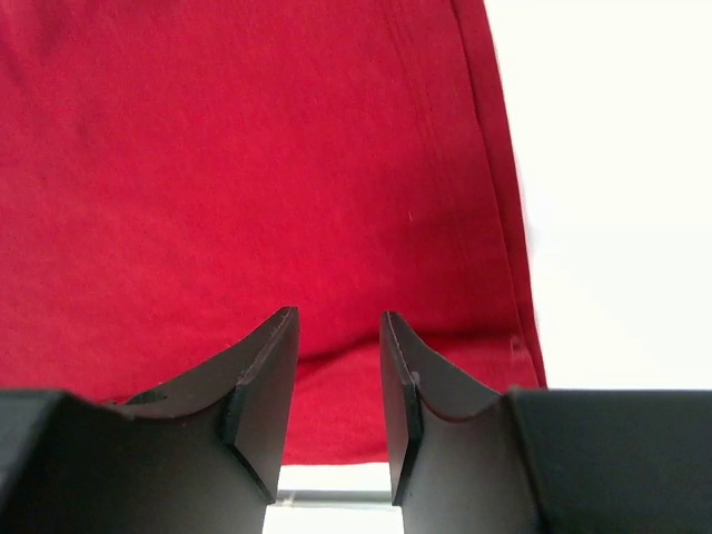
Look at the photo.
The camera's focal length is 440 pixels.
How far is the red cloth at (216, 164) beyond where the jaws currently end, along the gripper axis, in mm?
97
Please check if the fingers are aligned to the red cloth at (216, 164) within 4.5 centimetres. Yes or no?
No
